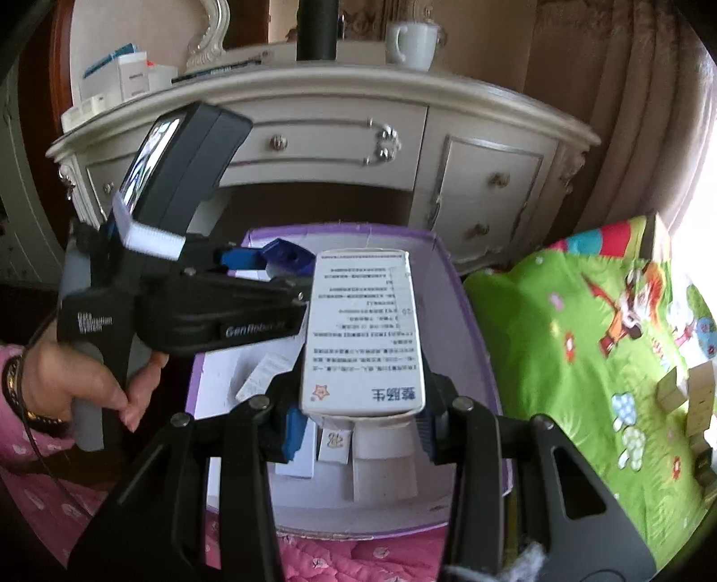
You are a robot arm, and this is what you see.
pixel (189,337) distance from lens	94 mm
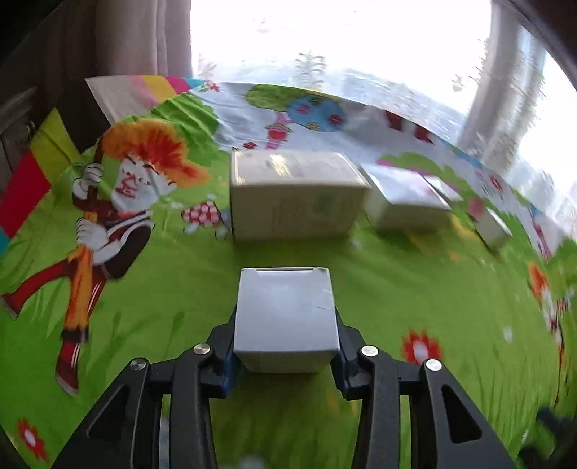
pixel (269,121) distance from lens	311 mm
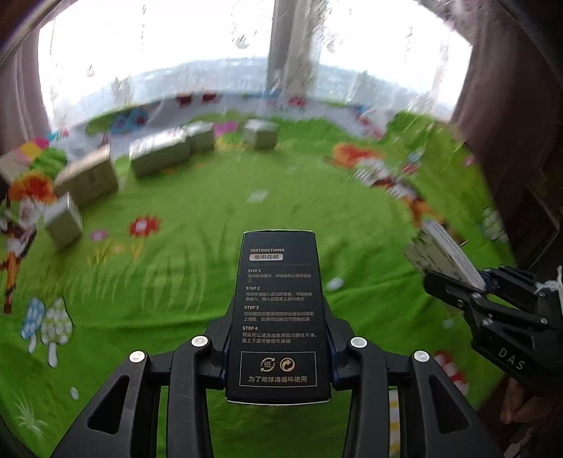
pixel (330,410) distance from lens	104 mm
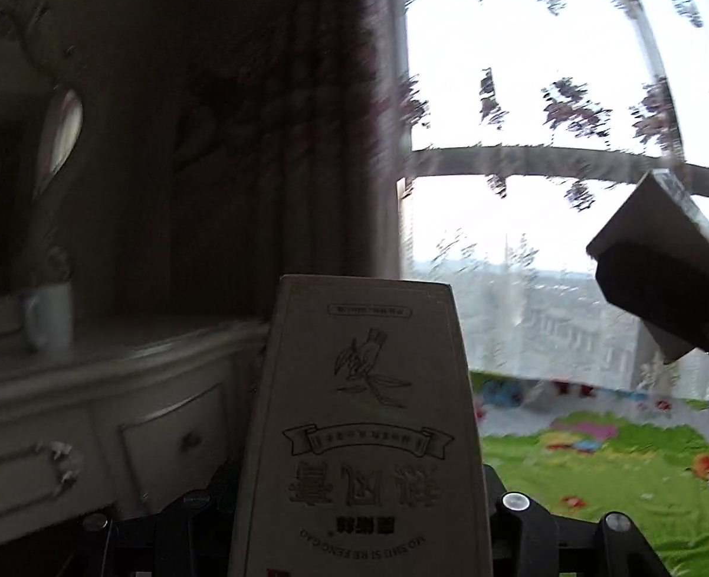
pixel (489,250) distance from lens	792 mm
